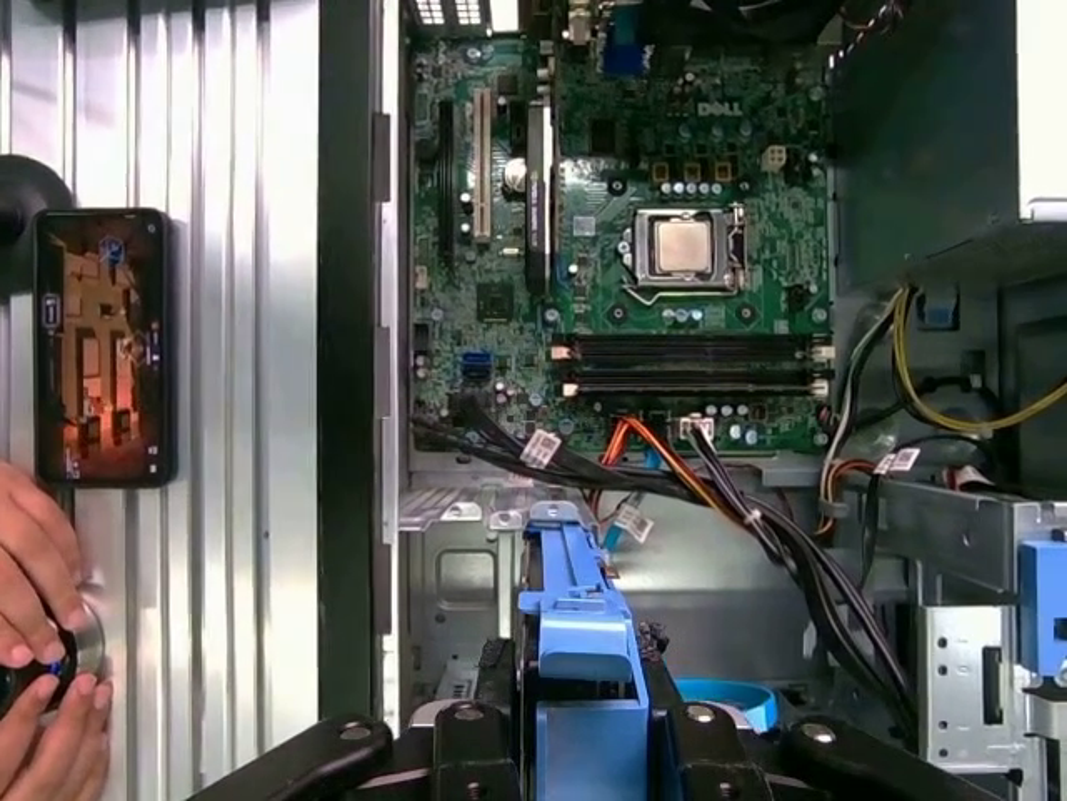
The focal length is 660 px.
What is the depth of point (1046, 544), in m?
0.233
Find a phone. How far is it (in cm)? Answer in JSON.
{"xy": [102, 259], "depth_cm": 38.6}
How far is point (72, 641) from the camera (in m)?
0.379
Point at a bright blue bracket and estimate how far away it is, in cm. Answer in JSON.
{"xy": [591, 741], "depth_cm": 11.6}
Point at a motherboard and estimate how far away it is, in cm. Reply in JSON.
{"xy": [621, 221], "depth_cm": 38.4}
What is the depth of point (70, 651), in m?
0.377
